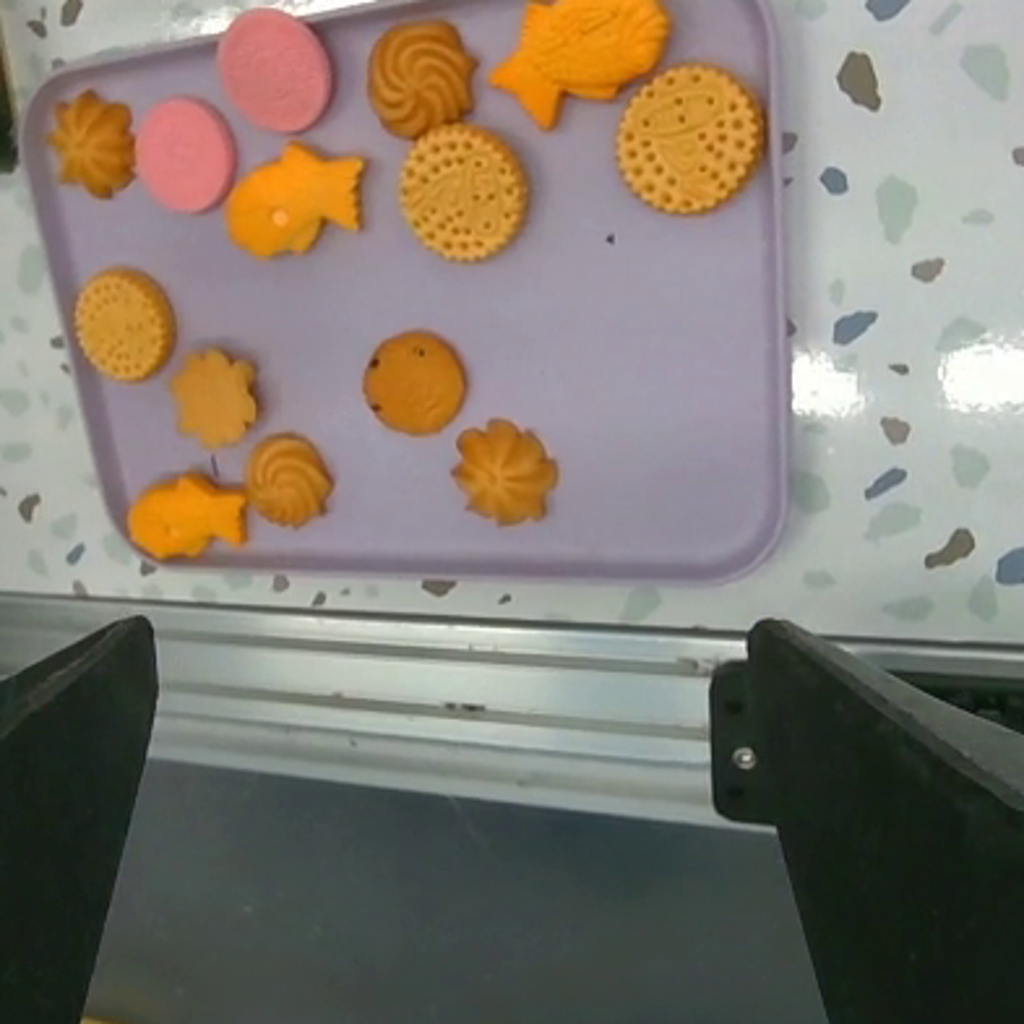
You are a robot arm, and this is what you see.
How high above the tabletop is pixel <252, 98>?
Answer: about 1.5 cm
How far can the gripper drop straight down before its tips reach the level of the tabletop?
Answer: about 25.3 cm
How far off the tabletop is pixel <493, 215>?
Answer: about 1.7 cm
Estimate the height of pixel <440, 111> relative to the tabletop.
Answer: about 1.6 cm
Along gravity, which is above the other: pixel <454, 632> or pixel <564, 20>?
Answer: pixel <564, 20>
